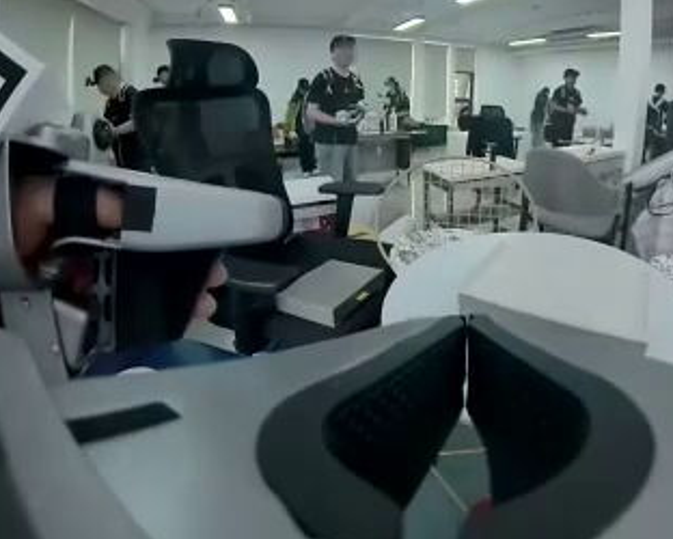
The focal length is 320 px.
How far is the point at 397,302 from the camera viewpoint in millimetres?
538

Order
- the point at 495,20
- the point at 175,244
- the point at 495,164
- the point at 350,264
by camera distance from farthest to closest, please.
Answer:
the point at 495,20, the point at 495,164, the point at 350,264, the point at 175,244

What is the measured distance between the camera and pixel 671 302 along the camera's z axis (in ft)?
1.14

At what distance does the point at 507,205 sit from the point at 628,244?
3.923ft

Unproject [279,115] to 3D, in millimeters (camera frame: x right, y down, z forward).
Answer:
(-1230, -2796, 6040)

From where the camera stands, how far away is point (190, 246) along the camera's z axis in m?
0.15

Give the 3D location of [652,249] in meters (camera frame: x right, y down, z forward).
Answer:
(1.232, 0.012, 0.929)

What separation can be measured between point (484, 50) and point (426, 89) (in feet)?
4.28

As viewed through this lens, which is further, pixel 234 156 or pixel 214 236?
pixel 234 156

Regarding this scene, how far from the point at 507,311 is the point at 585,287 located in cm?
11.6

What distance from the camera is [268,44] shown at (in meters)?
5.29

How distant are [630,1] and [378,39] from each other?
440.5cm

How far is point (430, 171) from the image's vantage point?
198.3 centimetres

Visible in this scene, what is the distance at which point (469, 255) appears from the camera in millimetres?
628

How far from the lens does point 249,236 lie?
17.1cm

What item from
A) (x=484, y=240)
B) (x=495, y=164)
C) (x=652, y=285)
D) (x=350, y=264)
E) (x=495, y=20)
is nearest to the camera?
(x=652, y=285)

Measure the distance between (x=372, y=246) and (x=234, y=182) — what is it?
0.48 m

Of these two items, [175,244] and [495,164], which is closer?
[175,244]

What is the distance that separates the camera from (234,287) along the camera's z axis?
0.74m

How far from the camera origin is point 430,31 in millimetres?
4474

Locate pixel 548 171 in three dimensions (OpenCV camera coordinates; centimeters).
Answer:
(79.0, -34.4, 102.3)

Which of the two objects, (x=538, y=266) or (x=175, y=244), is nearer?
(x=175, y=244)

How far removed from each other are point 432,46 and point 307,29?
236.6cm
